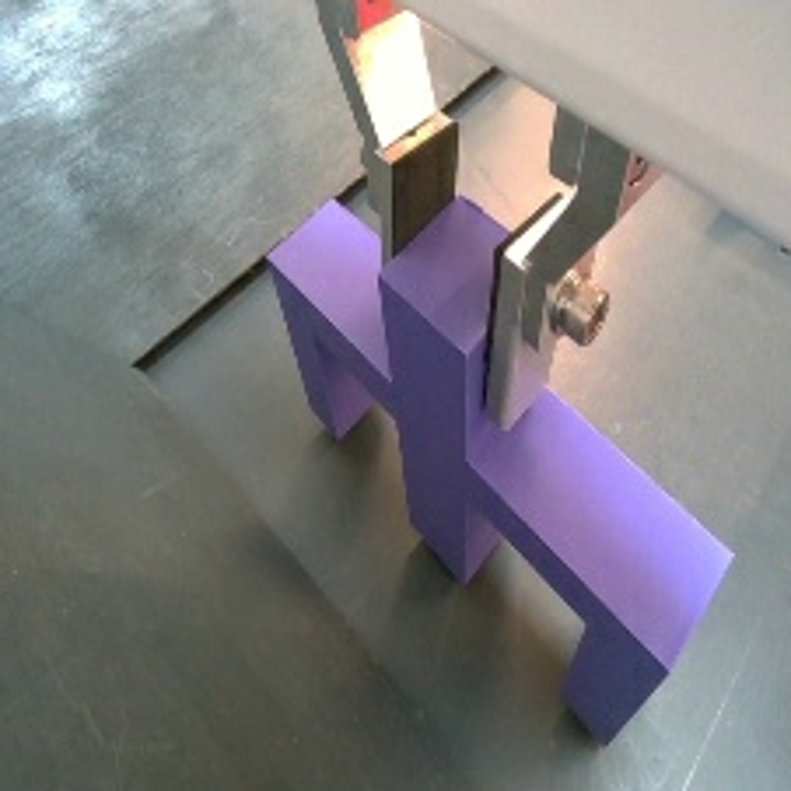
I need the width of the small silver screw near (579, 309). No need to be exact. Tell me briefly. 12 millimetres
